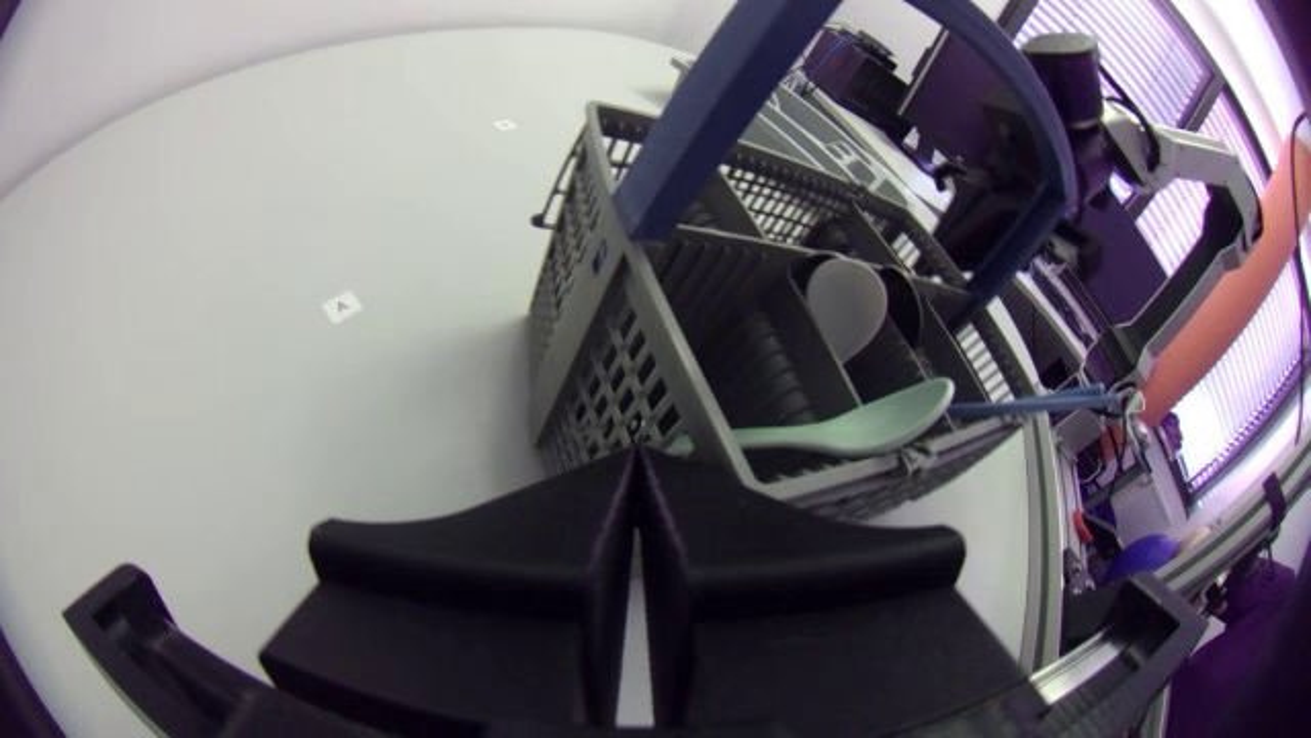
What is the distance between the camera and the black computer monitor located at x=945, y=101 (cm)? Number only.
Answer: 100.5
